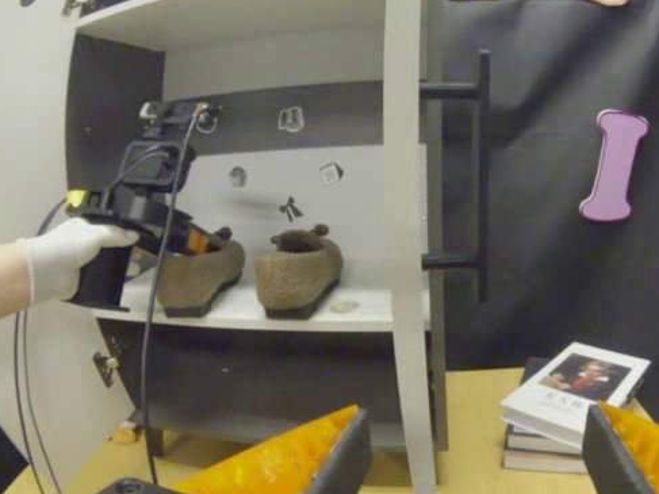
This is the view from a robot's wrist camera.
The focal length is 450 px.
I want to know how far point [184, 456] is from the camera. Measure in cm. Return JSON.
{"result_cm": 64.2}
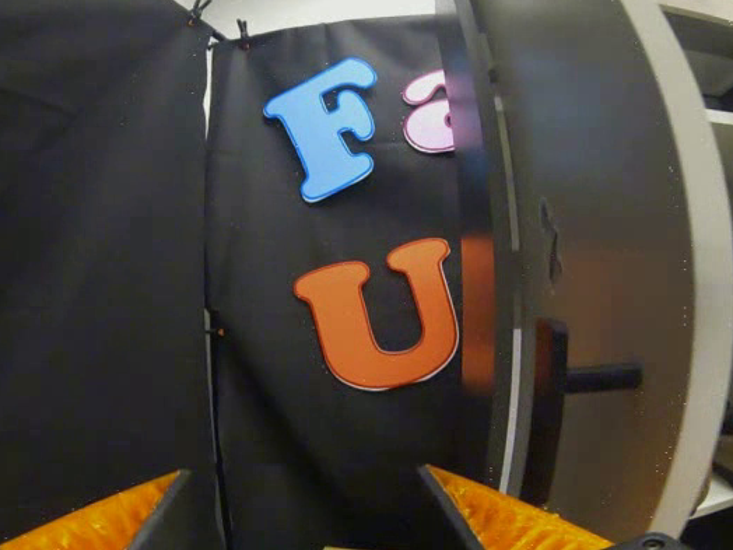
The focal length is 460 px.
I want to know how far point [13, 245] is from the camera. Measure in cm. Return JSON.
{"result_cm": 46.5}
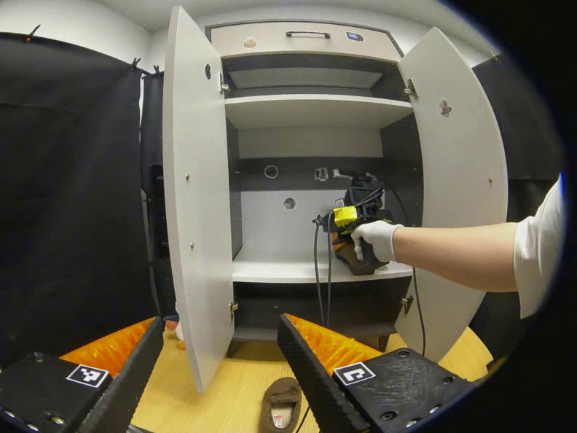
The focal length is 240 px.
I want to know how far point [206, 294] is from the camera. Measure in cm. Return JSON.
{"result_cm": 32.2}
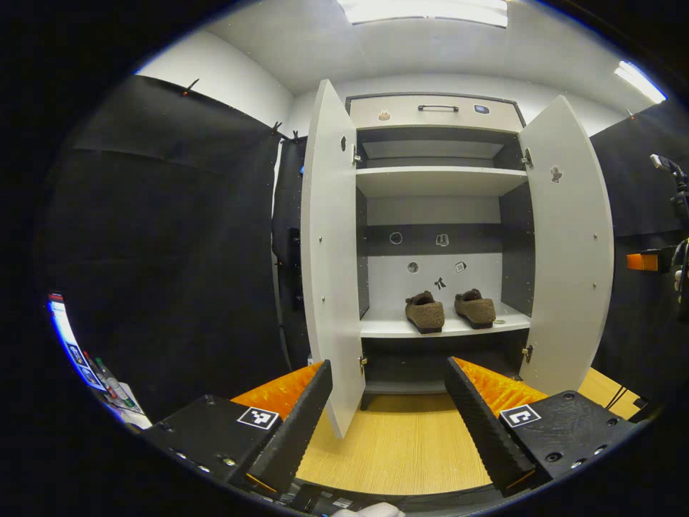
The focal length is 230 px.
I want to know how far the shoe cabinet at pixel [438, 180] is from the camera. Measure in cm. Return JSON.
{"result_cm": 56.5}
